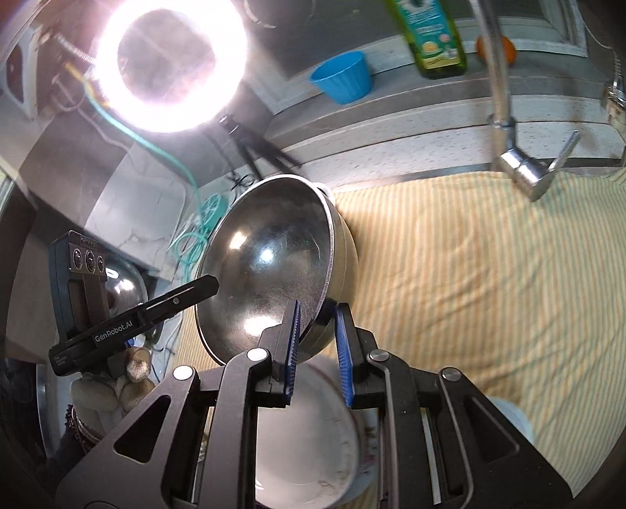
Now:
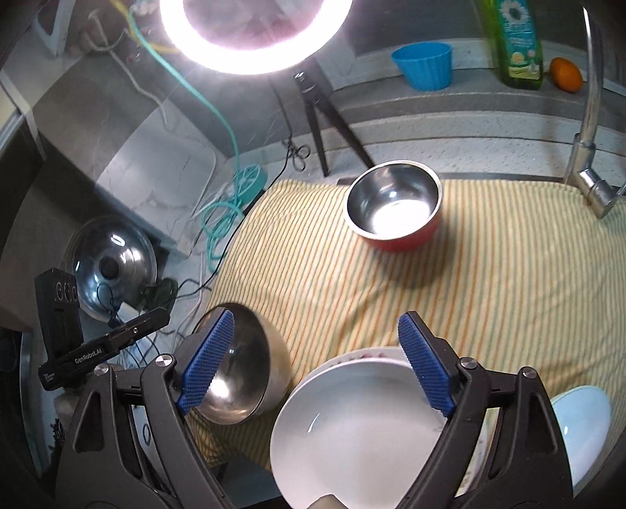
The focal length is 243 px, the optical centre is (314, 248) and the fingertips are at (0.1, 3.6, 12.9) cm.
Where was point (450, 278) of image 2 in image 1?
[354, 285]
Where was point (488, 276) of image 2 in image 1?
[388, 280]
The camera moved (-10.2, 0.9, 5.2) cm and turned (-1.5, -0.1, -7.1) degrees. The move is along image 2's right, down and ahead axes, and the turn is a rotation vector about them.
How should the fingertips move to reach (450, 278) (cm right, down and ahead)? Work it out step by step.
Match in image 1: (354, 285)
Lens distortion: too large to triangulate
Depth ≈ 22.2 cm
Right of the camera ≈ 14.1 cm
Down from the camera ≈ 3.1 cm
From the fingertips = (right, down, depth) - fingertips = (14.1, 3.1, 22.2) - (0.1, 3.6, 12.9) = (14.0, -0.5, 9.3) cm
Is that point where the fingertips would close? no
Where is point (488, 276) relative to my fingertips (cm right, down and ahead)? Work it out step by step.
Match in image 1: (388, 280)
Lens distortion: too large to triangulate
Depth ≈ 20.0 cm
Right of the camera ≈ 17.7 cm
Down from the camera ≈ 2.8 cm
From the fingertips = (right, down, depth) - fingertips = (17.7, 2.8, 20.0) - (0.1, 3.6, 12.9) = (17.6, -0.8, 7.1) cm
Is that point where the fingertips would close? no
